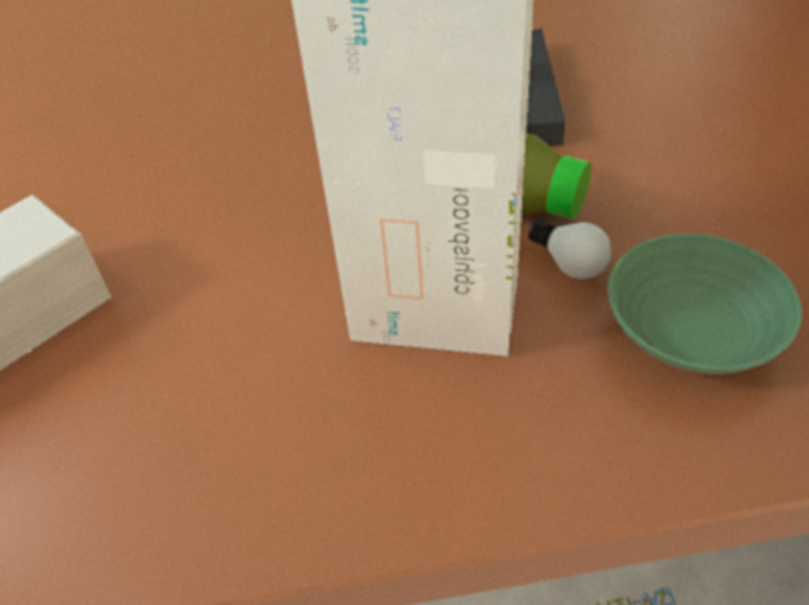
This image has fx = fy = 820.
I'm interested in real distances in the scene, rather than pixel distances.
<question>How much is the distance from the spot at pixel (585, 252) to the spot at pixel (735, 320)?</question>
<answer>75 mm</answer>
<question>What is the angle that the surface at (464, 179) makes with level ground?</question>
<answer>90 degrees</answer>
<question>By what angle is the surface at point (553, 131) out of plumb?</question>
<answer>1 degree</answer>
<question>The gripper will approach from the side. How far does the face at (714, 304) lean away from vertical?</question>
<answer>90 degrees</answer>
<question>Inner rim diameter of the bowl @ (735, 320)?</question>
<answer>78 mm</answer>
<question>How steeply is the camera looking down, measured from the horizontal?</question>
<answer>47 degrees</answer>
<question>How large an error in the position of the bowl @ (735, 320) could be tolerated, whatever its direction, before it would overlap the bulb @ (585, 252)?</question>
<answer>9 mm</answer>
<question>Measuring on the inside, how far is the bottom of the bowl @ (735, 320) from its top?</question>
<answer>18 mm</answer>
